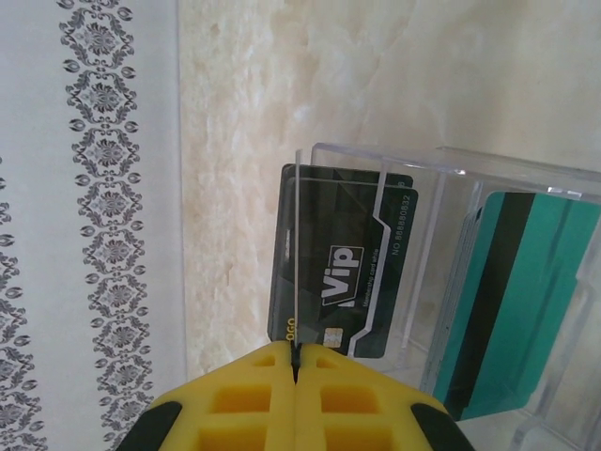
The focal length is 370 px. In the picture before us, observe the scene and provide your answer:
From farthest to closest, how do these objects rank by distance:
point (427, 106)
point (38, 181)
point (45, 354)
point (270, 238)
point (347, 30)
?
point (45, 354), point (38, 181), point (270, 238), point (347, 30), point (427, 106)

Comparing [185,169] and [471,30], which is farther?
[185,169]

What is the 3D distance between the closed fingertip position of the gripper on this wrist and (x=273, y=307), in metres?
0.079

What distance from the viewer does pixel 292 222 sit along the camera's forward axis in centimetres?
15.6

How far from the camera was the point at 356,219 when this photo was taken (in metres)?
0.154

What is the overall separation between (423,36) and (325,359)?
0.539 ft

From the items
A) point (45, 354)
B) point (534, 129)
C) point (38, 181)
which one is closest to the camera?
point (534, 129)

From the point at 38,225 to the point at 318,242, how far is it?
371mm

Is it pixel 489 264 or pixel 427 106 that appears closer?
pixel 489 264

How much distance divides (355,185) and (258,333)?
0.228 m

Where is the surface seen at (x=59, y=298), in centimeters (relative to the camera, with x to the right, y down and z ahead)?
(-27.3, 8.1, 42.5)

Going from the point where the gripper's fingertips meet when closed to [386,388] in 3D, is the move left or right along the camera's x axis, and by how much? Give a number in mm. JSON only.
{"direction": "right", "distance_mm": 17}

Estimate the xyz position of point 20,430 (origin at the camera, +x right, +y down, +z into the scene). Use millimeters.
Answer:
(-327, 241, 437)

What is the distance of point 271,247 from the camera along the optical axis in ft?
0.998

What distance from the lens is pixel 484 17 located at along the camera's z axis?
0.507 feet

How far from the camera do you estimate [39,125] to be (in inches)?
14.66

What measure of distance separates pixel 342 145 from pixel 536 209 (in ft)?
0.422

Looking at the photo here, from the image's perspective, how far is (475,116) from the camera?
6.41 inches

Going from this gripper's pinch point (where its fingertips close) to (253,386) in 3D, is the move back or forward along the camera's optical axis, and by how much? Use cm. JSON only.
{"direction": "back", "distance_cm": 2.2}

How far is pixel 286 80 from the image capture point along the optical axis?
0.856 ft

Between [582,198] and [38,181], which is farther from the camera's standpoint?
[38,181]

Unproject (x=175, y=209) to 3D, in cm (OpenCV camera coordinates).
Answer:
(-15.1, -2.5, 46.9)

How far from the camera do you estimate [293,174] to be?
15.2 centimetres

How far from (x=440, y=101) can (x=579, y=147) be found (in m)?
0.061

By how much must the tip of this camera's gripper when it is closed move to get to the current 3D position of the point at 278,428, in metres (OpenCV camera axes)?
(-0.003, -0.003, -0.037)

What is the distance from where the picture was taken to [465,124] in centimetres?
16.7

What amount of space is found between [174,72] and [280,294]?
36.2 cm
